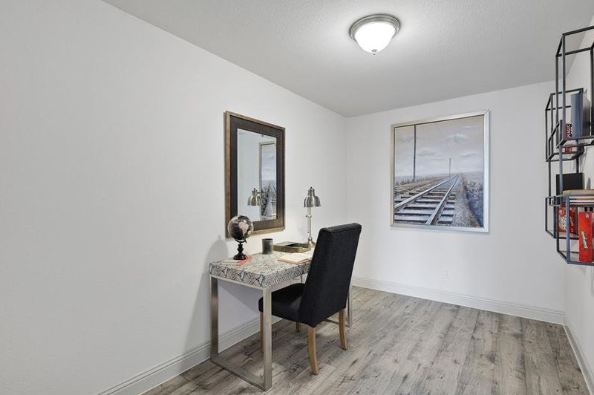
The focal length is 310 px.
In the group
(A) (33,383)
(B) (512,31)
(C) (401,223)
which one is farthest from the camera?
(C) (401,223)

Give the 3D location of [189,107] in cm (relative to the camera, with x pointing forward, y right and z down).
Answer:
(231, -79, -67)

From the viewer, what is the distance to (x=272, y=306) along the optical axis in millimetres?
2314

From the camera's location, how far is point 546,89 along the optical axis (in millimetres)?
2960

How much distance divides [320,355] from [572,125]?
2277 millimetres

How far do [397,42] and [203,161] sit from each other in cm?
170

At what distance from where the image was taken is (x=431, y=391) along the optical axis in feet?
6.40

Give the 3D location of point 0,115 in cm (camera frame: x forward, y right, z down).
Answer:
(148, -138, -38)

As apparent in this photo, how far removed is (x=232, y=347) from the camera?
8.52 ft

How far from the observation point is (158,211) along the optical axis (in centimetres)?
212

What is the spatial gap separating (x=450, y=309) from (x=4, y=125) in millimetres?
3932

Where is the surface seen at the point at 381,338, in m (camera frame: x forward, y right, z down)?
(2.69, 0.75, 1.25)

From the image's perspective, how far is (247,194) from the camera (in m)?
2.77

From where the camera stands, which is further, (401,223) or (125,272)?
(401,223)

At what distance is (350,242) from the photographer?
89.5 inches

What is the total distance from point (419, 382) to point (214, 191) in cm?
204

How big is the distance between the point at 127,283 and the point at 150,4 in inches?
66.9

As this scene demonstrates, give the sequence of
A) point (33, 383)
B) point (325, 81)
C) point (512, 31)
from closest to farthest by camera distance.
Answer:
point (33, 383) → point (512, 31) → point (325, 81)

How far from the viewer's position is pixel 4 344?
1.49 metres

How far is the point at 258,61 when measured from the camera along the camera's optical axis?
2.60 meters

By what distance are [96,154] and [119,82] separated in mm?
470

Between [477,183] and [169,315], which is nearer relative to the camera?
[169,315]

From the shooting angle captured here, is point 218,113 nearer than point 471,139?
Yes
